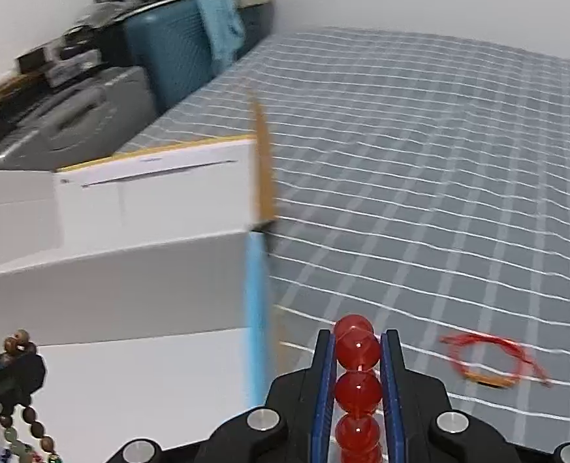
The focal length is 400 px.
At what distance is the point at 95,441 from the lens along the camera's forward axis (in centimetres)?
31.5

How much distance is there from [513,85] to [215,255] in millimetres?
780

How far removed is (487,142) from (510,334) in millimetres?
411

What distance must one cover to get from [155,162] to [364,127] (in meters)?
0.382

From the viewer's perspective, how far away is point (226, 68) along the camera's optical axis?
41.86 inches

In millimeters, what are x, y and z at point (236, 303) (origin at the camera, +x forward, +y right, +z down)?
(373, -46, 67)

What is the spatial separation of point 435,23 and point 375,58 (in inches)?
9.53

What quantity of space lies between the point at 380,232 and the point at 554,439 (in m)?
0.314

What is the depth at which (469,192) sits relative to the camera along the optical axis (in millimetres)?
521

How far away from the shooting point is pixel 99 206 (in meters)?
0.554

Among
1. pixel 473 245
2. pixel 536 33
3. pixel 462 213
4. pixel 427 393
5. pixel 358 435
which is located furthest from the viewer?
pixel 536 33

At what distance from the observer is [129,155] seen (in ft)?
1.806

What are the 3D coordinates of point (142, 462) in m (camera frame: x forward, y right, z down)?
(0.062, -0.028, 0.041)

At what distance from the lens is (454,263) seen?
420 millimetres

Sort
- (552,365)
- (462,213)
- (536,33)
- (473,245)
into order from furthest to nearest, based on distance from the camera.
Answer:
(536,33) → (462,213) → (473,245) → (552,365)

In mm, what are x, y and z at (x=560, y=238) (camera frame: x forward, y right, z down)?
(421, 344, 7)

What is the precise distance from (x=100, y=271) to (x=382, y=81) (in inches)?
29.15

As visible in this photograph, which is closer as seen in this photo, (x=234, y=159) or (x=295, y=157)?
(x=234, y=159)

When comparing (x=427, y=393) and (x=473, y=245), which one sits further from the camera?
(x=473, y=245)

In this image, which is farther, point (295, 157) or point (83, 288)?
point (295, 157)

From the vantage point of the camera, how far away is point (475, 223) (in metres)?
0.469

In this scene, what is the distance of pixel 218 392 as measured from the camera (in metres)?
0.343

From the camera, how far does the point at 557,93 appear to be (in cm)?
70.5
